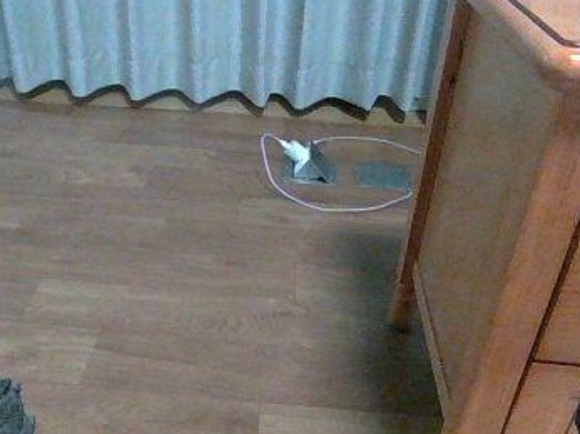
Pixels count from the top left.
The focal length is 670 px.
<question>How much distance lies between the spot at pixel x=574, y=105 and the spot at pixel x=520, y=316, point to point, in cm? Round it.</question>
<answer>17 cm.</answer>
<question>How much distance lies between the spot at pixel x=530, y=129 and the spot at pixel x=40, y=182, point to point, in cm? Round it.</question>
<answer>112 cm.</answer>
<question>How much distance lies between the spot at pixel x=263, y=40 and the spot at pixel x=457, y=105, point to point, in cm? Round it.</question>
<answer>107 cm.</answer>
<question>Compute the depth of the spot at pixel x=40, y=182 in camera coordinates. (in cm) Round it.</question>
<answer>137 cm.</answer>
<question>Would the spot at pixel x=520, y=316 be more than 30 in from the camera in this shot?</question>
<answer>No.</answer>
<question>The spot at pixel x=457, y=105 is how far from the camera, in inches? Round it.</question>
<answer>30 in.</answer>
